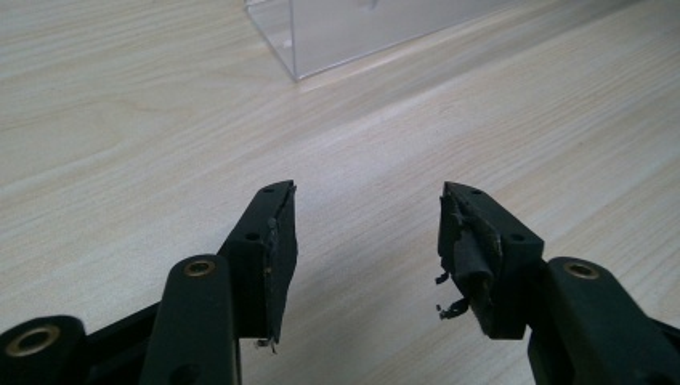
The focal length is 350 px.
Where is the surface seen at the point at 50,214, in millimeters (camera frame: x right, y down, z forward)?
(-113, 8, 134)

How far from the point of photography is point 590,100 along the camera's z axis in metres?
0.181

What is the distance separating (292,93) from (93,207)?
0.098 m

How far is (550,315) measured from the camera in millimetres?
64

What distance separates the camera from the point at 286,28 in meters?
0.192

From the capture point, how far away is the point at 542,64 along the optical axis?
192mm

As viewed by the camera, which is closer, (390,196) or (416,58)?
(390,196)

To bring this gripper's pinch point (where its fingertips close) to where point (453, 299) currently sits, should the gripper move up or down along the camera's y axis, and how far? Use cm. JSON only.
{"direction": "down", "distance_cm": 3.2}

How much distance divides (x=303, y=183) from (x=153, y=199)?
6.1 centimetres

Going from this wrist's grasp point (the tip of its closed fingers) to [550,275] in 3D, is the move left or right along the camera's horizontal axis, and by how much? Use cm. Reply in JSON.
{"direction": "right", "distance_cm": 3.0}

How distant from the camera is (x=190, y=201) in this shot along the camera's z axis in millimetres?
141

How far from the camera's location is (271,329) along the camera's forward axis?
0.076m

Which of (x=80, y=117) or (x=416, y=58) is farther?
(x=416, y=58)

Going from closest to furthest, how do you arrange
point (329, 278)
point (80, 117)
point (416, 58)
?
point (329, 278)
point (80, 117)
point (416, 58)

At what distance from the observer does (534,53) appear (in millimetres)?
196

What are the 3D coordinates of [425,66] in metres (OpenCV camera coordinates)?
(0.046, -0.068, 0.186)

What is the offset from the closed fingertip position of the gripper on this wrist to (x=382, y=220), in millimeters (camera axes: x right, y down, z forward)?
(8, 4, 28)

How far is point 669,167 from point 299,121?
0.176 meters

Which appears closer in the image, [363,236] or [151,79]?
[363,236]

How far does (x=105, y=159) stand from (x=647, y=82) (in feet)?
0.899

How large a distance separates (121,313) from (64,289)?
0.075ft

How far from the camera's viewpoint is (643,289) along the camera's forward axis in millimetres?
134

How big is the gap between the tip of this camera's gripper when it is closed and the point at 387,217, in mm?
31

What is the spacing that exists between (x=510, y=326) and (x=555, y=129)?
0.134 m

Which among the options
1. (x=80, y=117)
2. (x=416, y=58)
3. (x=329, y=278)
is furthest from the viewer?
(x=416, y=58)

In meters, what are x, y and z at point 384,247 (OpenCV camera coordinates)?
(0.017, 0.021, 0.136)

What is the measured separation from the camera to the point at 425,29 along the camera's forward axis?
0.195 metres
